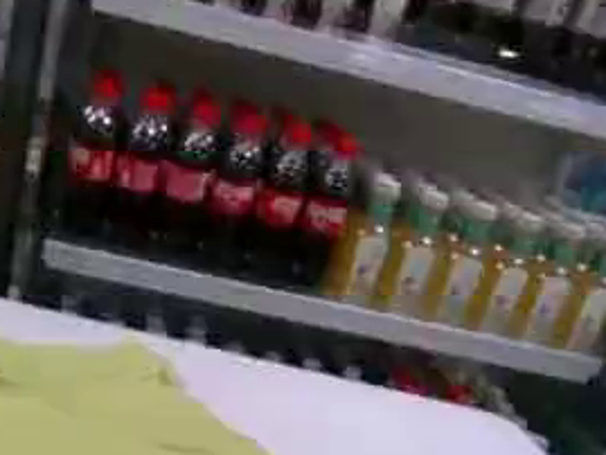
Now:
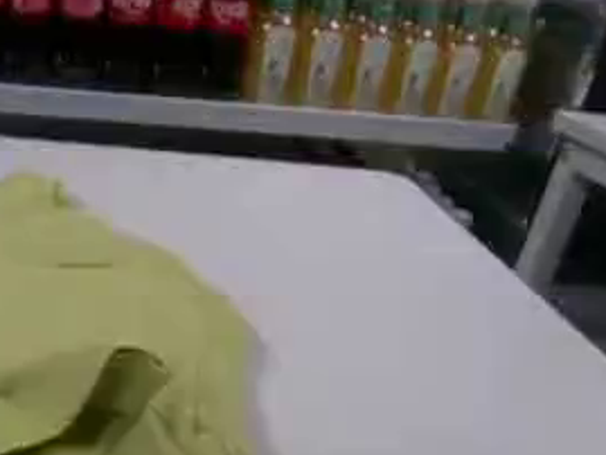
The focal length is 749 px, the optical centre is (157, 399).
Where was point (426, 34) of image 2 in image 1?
[517, 262]
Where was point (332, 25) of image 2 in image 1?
[424, 241]
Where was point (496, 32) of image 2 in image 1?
[586, 269]
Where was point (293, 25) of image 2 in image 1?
[386, 236]
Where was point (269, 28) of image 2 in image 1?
[363, 235]
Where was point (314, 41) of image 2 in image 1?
[405, 253]
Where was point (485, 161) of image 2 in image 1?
[565, 387]
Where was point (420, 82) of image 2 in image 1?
[506, 305]
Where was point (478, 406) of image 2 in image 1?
out of view
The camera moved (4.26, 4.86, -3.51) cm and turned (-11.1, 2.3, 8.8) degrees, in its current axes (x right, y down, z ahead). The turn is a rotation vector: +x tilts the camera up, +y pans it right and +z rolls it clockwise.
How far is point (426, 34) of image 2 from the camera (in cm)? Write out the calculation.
Same point in image 1: (517, 262)
Lens distortion: small
With the camera's turn undone = (517, 262) rotated by (11.1, -2.3, -8.8) degrees = (465, 54)
Shift in x = 465 - 426 = 39 px
Pixels from centre = 465 - 157 = 308 px
Depth = (focal length · move right - pixels from centre · move ahead) / shift = (749 · 4.26 - 308 · (-3.51)) / 39 = (3190.74 - (-1081.08)) / 39 = 4271.82 / 39 = 109.5 cm
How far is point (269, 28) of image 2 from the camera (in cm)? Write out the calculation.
Same point in image 1: (363, 235)
Lens distortion: small
With the camera's turn undone = (363, 235) rotated by (11.1, -2.3, -8.8) degrees = (303, 47)
Shift in x = 303 - 269 = 34 px
Pixels from centre = 303 - 157 = 146 px
Depth = (focal length · move right - pixels from centre · move ahead) / shift = (749 · 4.26 - 146 · (-3.51)) / 34 = (3190.74 - (-512.46)) / 34 = 3703.2 / 34 = 108.9 cm
